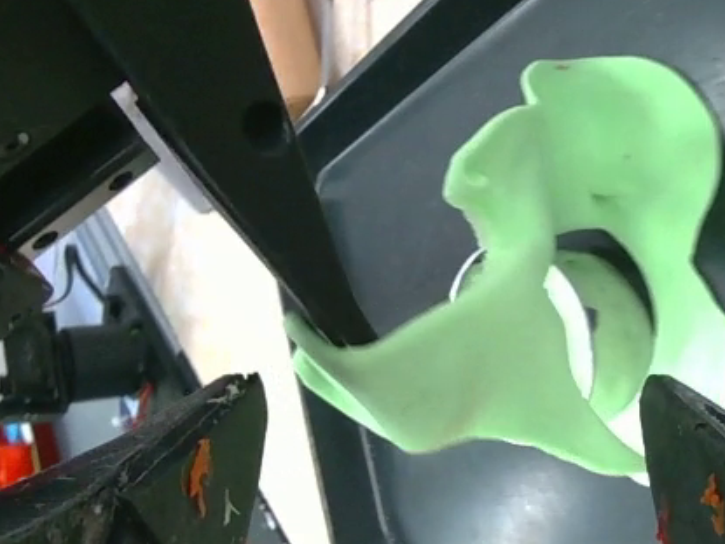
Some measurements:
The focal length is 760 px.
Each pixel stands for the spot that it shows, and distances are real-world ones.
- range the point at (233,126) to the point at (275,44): 29.8 centimeters.
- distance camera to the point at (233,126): 11.9 centimeters.
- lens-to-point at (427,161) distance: 34.5 centimeters.
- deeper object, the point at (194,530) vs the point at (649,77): The point at (649,77).
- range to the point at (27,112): 12.2 centimeters.
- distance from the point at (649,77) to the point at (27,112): 19.2 centimeters.
